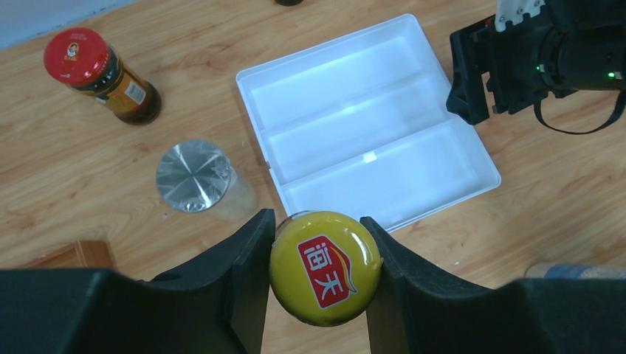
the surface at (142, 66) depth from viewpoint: 482 millimetres
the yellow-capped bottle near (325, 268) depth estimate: 93 millimetres
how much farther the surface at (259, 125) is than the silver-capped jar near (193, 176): 162 millimetres
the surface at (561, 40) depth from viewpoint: 250 millimetres
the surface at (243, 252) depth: 95 millimetres
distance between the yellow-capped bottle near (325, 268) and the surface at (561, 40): 282 millimetres
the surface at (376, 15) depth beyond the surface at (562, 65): 246 millimetres
